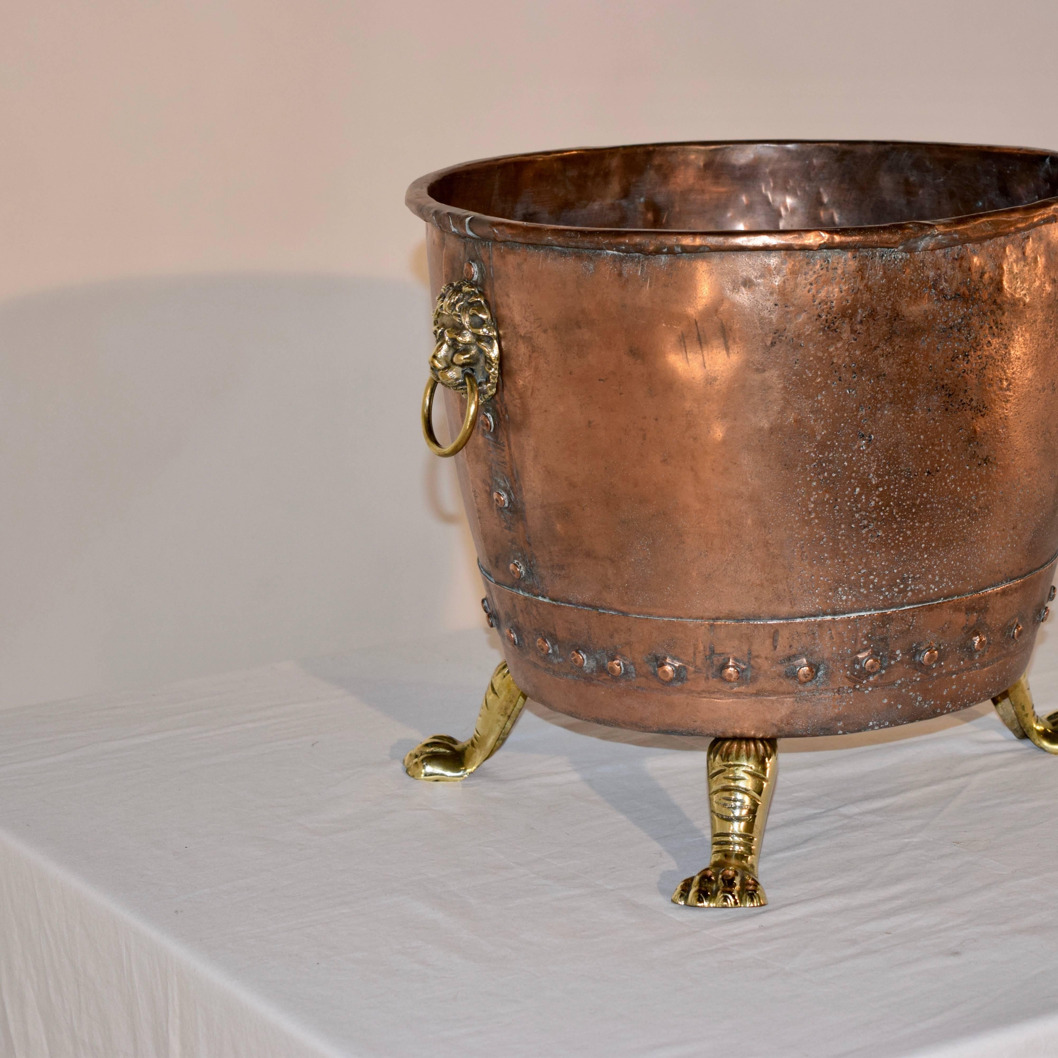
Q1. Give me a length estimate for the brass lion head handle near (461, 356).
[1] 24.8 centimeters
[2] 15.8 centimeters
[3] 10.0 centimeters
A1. [3] 10.0 centimeters

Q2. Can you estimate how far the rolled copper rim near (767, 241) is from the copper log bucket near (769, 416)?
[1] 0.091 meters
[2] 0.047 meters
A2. [1] 0.091 meters

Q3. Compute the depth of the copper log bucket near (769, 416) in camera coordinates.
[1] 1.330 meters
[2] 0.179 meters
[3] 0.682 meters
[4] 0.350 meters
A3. [1] 1.330 meters

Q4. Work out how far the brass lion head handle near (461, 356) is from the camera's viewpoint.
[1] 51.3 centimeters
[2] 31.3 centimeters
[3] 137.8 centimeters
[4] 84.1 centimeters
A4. [3] 137.8 centimeters

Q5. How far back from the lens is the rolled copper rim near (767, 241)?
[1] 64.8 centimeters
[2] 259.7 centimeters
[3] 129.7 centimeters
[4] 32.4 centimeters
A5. [3] 129.7 centimeters

